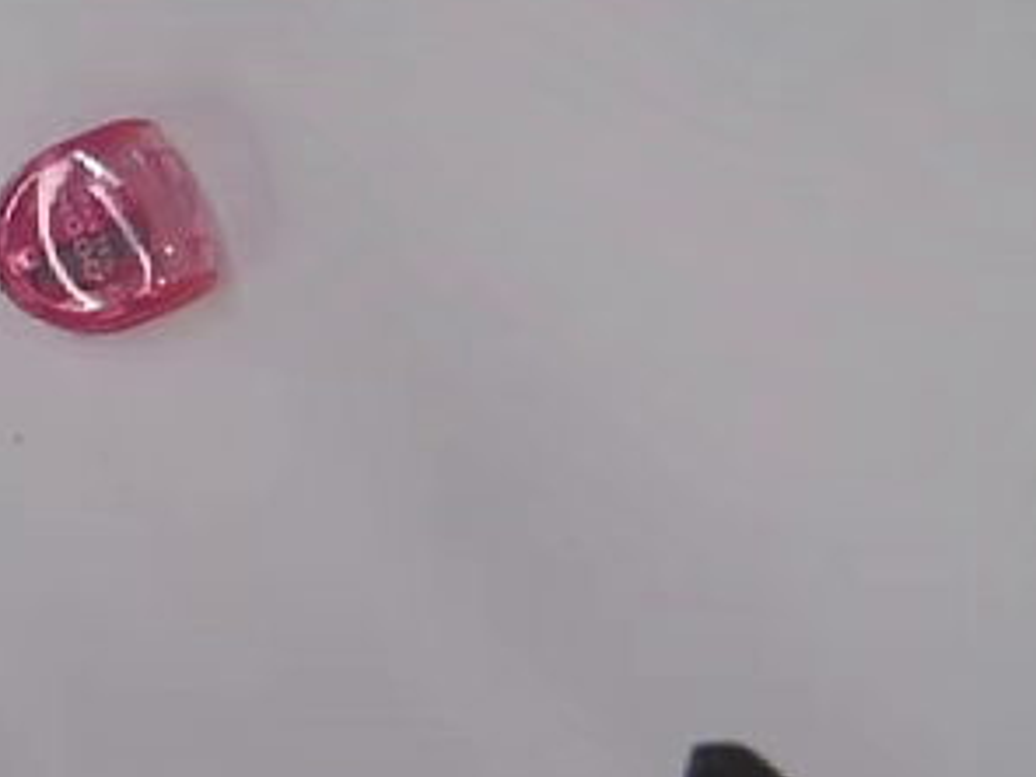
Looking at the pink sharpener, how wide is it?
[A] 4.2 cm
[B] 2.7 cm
A
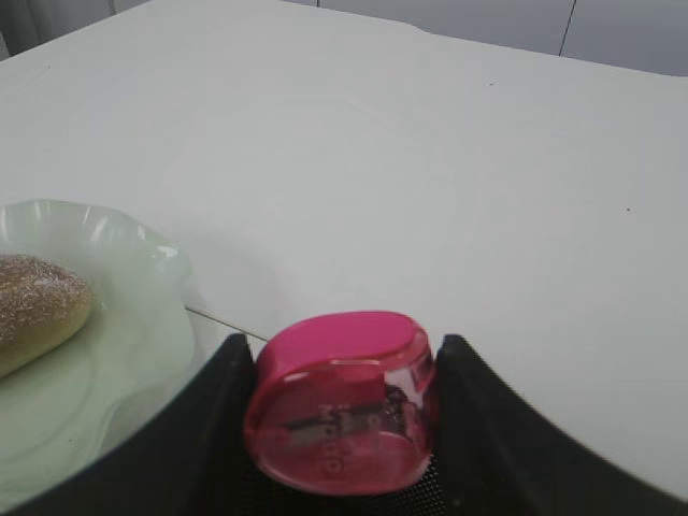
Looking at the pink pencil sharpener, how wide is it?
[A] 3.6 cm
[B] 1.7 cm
A
